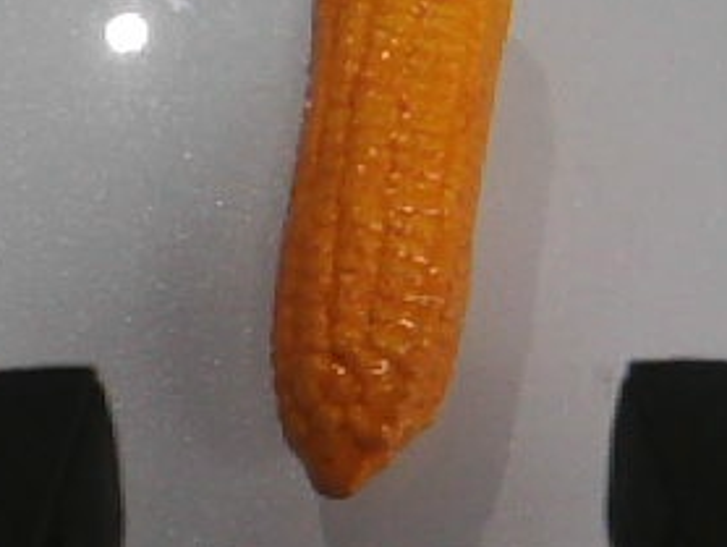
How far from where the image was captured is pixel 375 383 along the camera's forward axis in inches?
9.34

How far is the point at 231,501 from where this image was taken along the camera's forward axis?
0.28 m

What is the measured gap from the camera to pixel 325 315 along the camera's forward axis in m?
0.24

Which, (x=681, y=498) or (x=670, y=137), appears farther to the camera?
(x=670, y=137)

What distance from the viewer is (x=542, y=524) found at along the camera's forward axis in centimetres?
27.4

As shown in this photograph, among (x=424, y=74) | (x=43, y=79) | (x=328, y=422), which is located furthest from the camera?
(x=43, y=79)

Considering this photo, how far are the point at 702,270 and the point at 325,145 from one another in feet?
0.30

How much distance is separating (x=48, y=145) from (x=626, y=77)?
0.458ft

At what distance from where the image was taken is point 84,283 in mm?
293

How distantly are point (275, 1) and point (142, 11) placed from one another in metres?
0.03

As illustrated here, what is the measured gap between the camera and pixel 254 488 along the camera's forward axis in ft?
0.91

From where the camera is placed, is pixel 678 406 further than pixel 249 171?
No

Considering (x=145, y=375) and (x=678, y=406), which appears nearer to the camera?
(x=678, y=406)

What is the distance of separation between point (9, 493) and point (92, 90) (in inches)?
8.90

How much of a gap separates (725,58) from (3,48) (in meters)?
0.18

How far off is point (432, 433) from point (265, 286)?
4.9 cm

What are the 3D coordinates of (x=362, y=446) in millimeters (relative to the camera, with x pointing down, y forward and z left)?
(31, 237, 0)

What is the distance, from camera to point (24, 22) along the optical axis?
31.7 cm

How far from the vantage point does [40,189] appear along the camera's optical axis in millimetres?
301

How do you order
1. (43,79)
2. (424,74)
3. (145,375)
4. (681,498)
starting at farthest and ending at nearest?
1. (43,79)
2. (145,375)
3. (424,74)
4. (681,498)

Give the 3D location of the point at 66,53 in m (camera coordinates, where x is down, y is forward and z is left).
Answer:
(-0.054, 0.314, 0.074)

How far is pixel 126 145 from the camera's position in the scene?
0.30 metres

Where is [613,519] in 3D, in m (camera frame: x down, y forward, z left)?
(0.022, 0.119, -0.022)
